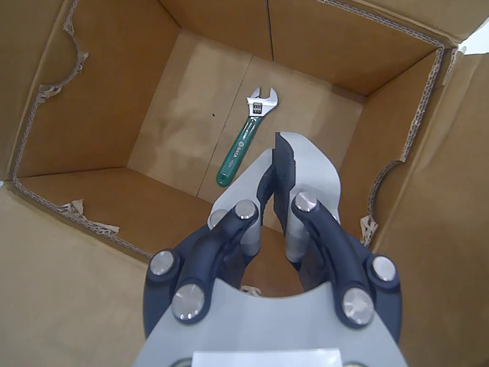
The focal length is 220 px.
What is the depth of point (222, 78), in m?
0.319
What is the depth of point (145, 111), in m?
0.312
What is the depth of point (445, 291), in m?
0.120
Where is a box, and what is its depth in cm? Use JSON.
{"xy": [314, 29], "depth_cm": 20.3}
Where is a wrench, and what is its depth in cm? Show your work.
Pixel: (247, 134)
Edges: (216, 178), (264, 98)
Apparent size = √((264 − 216)² + (178 − 98)²) = 93 px
Actual size ≈ 13.0 cm
Depth = focal length × actual size / apparent size = 220 × 13.0 / 93 = 30.8 cm
